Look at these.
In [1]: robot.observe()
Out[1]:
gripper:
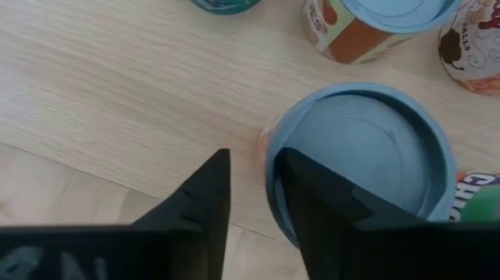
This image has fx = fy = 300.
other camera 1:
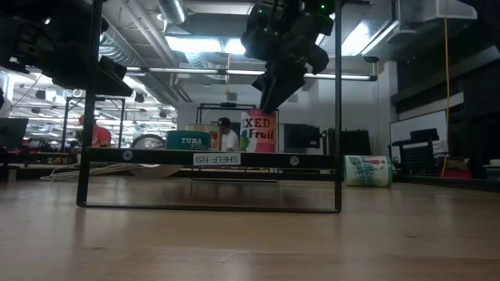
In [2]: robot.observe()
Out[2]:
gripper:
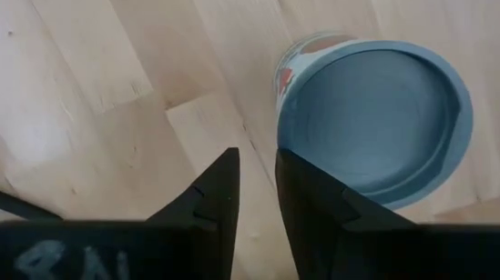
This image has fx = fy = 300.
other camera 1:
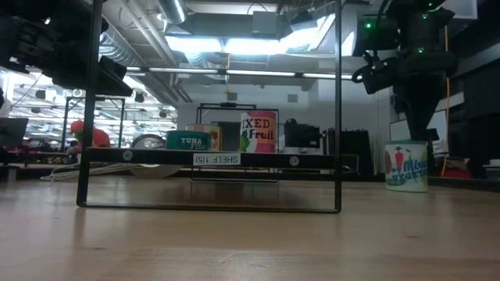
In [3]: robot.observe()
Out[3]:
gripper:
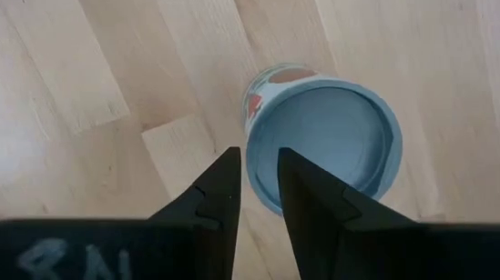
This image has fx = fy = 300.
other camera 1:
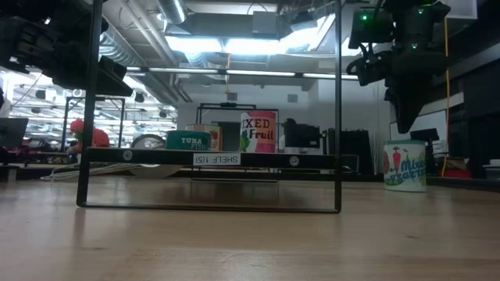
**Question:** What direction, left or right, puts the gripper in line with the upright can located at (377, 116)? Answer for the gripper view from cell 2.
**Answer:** right

